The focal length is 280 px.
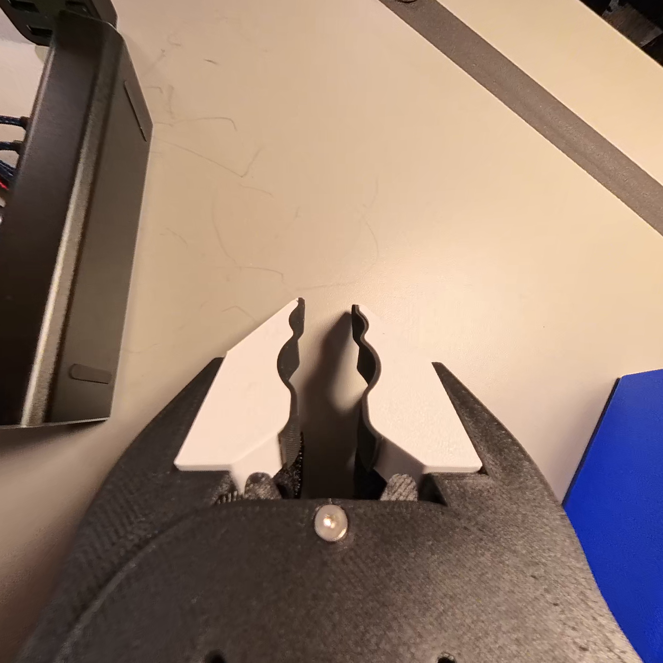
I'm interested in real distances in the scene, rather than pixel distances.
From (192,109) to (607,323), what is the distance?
0.304 metres

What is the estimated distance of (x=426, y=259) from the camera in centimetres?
17.6

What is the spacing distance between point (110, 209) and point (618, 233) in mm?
322

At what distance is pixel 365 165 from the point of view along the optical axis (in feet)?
0.612

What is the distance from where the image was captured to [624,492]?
12.8 cm

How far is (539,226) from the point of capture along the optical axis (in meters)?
0.197

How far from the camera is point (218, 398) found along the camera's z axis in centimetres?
8.0

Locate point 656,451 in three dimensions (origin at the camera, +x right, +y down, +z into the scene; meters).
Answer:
(0.150, 0.055, 0.128)

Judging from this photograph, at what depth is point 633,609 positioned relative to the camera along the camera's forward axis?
0.098 meters

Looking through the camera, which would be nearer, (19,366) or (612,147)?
(19,366)

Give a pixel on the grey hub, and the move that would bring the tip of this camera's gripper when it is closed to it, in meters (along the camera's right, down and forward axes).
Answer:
(82, 233), offset (-0.090, -0.022, -0.052)

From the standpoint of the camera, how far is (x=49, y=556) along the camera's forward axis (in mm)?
112

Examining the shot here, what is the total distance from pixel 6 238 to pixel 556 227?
0.293 m

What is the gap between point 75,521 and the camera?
116 millimetres

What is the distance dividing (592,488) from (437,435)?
13.7cm

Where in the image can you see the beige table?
(358,161)

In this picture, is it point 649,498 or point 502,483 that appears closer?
point 502,483

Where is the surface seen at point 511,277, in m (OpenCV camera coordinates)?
(0.119, -0.036, 0.183)

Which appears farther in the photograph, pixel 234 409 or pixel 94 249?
pixel 94 249
